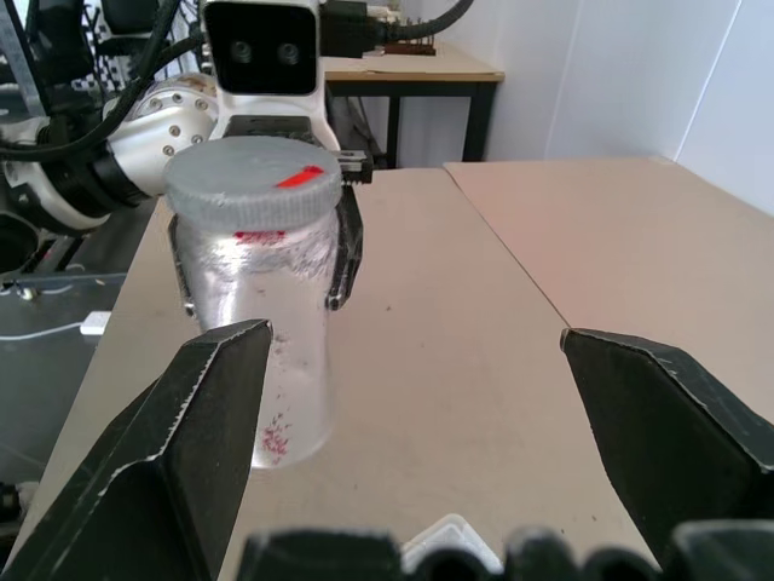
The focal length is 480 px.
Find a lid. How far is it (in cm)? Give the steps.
Location: (232, 184)
Opposite edges: (166, 186), (340, 180)
Span in pixels = √((340 − 166)² + (186 − 180)²) = 174 px
Actual span ≈ 4.7 cm
Distance from the camera = focal length × actual span ÷ span in pixels = 480 × 4.7 ÷ 174 = 13.0 cm
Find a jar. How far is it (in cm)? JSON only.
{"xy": [254, 230], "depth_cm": 12.7}
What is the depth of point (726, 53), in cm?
71.4
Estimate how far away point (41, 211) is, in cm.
27.1
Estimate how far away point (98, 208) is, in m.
0.281
